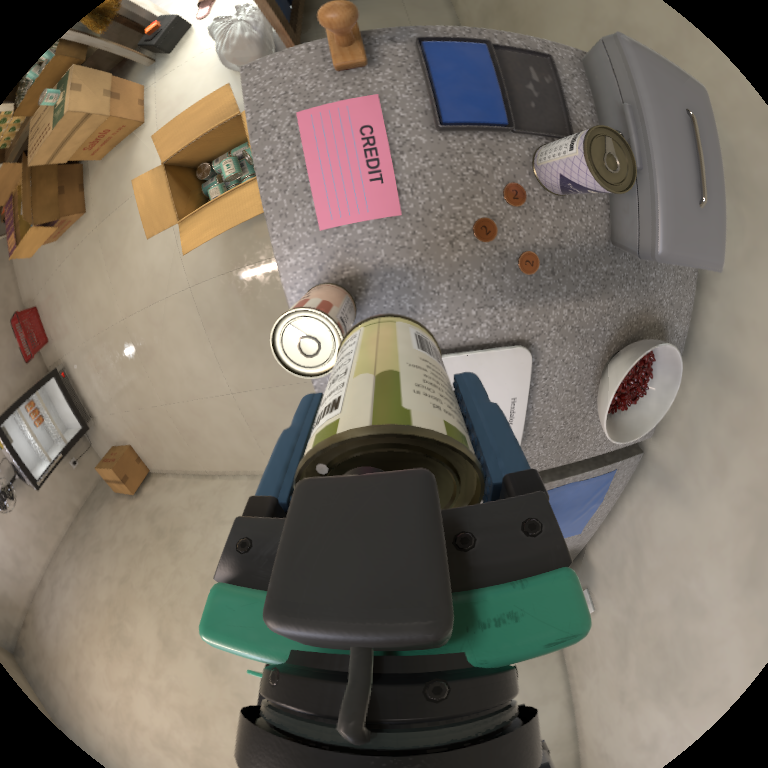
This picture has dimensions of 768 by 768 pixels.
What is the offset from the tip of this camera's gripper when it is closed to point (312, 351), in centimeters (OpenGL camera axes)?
(-5.6, 3.1, -7.9)

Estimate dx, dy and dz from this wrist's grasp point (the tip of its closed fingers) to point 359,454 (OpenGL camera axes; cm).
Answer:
(-0.9, -1.1, 5.7)

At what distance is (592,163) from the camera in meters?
0.12

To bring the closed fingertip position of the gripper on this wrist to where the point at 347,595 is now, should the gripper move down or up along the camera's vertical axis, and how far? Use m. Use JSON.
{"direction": "down", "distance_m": 0.020}

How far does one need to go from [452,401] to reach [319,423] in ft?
0.14

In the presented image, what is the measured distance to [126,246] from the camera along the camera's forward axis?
925mm

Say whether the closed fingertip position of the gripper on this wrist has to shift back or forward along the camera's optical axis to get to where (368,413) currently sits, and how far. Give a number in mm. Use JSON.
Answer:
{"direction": "back", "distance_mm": 56}

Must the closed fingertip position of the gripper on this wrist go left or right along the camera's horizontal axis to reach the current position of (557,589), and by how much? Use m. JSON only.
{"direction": "right", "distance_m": 0.028}

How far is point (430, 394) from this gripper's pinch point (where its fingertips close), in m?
0.05

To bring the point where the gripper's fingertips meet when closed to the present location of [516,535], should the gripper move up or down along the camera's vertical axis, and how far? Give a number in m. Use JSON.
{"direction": "down", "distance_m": 0.023}

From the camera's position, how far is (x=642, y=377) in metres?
0.28

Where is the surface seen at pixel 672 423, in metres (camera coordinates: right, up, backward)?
(0.517, -0.071, -0.321)

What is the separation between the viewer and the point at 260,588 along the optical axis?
0.04 metres

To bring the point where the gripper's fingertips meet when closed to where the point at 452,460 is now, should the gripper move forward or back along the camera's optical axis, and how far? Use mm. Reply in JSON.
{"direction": "back", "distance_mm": 54}

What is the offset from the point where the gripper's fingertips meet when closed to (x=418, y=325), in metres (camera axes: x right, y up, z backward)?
(0.014, 0.036, -0.011)

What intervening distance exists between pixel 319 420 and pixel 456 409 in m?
0.04

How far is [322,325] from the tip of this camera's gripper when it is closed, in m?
0.10

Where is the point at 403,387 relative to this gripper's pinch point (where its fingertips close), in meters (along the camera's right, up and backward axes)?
(0.003, 0.006, 0.046)

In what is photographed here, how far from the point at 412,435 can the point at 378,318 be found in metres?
0.09

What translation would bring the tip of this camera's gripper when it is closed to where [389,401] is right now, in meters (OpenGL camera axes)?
(-0.001, 0.002, 0.052)
